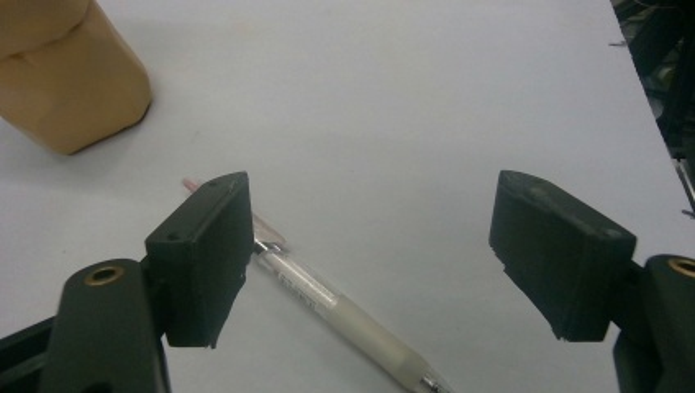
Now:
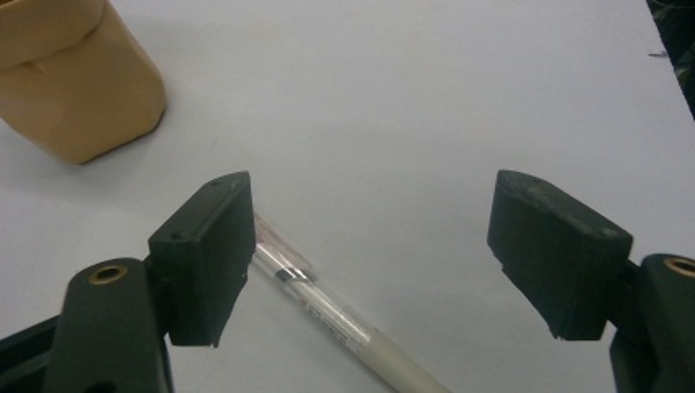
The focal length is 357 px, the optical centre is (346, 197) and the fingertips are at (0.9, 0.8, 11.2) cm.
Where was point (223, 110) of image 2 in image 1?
[207, 104]
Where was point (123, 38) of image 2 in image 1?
[109, 34]
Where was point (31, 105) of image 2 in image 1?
[21, 96]
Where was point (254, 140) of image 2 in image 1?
[237, 133]
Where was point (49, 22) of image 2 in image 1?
[37, 16]
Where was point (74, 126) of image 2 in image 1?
[62, 117]
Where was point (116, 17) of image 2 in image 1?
[101, 14]
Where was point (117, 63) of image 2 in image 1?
[102, 56]
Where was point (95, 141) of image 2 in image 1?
[83, 132]
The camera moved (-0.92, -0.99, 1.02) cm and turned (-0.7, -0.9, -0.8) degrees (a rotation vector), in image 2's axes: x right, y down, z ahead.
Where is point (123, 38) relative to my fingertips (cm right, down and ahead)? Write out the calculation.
Match in image 1: (109, 34)
Lens distortion: small
Corrected for the turn = (109, 34) rotated by (0.7, 0.9, 0.8) degrees = (118, 27)
Shift in y = 27 - 38 = -11 px
Pixels from centre = 27 - 197 = -170 px
Depth = (focal length × move down - pixels from centre × move ahead) / shift = (357 × (-0.99) - (-170) × 1.02) / (-11) = (-353.43 - (-173.4)) / (-11) = -180.03 / (-11) = 16.4 cm
Right of the camera = (x - centre x) × depth / focal length = (123 - 346) × 16.4 / 357 = -10.2 cm
Down from the camera = (y - centre y) × depth / focal length = (38 - 197) × 16.4 / 357 = -7.3 cm
Offset = (right, down, depth) - fingertips = (-10.2, -7.3, 16.4) - (0.9, 0.8, 11.2) = (-11.1, -8.1, 5.2) cm
Between the fingers? no
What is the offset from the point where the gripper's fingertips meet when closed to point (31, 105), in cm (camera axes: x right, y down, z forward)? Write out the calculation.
Match in image 1: (21, 96)
Lens distortion: small
Corrected for the turn = (21, 96) rotated by (0.7, 0.9, 0.8) degrees = (31, 88)
Shift in y = 88 - 105 = -17 px
Pixels from centre = 88 - 197 = -109 px
Depth = (focal length × move down - pixels from centre × move ahead) / shift = (357 × (-0.99) - (-109) × 1.02) / (-17) = (-353.43 - (-111.18)) / (-17) = -242.25 / (-17) = 14.2 cm
Right of the camera = (x - centre x) × depth / focal length = (31 - 346) × 14.2 / 357 = -12.5 cm
Down from the camera = (y - centre y) × depth / focal length = (105 - 197) × 14.2 / 357 = -3.7 cm
Offset = (right, down, depth) - fingertips = (-12.5, -3.7, 14.2) - (0.9, 0.8, 11.2) = (-13.4, -4.5, 3.0) cm
Between the fingers? no
